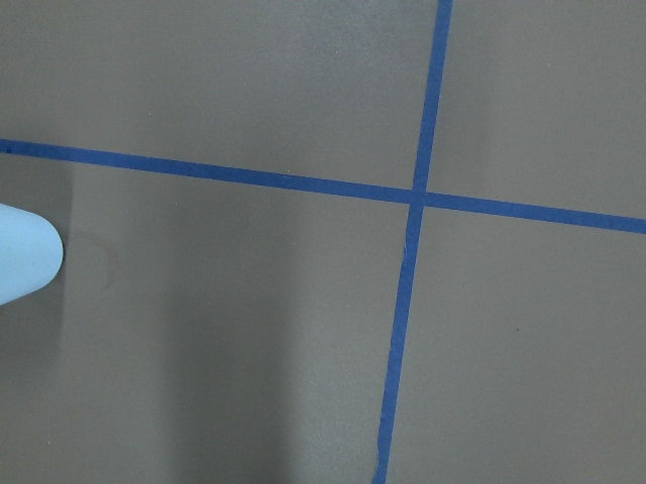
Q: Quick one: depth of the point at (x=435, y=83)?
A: 12.9 inches.
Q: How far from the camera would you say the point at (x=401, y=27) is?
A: 12.8 inches.
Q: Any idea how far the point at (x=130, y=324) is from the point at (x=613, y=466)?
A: 14.4 inches.
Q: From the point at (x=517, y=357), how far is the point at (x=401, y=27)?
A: 9.8 inches.
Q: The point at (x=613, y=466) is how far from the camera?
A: 13.3 inches.
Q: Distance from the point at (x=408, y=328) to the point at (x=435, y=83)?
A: 6.9 inches.
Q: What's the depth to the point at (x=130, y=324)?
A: 13.3 inches.
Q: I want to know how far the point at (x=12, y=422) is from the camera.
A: 13.4 inches.
